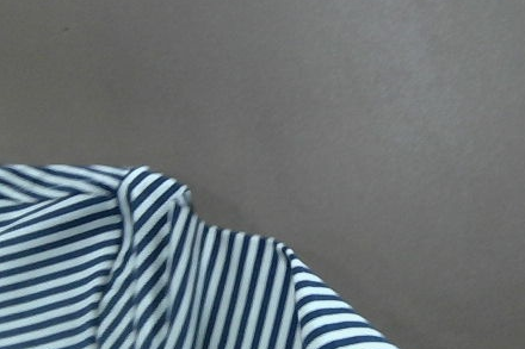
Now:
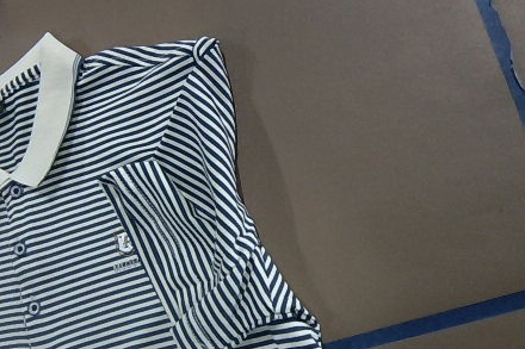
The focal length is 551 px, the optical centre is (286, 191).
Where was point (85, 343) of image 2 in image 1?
out of view
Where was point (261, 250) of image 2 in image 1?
out of view
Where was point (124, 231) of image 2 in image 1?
out of view
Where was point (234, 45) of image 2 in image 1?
[191, 185]
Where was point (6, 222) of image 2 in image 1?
out of view
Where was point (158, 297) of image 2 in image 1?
out of view
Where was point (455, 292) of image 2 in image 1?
out of view
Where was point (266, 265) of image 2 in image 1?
out of view
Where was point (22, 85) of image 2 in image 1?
out of view
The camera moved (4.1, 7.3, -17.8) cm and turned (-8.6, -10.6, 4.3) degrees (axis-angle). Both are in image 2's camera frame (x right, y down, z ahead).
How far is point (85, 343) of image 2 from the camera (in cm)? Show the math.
Same point in image 1: out of view, so can't triangulate
Estimated depth ≈ 42.3 cm
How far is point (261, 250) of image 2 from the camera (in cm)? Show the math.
Same point in image 1: out of view, so can't triangulate
Estimated depth ≈ 37.2 cm
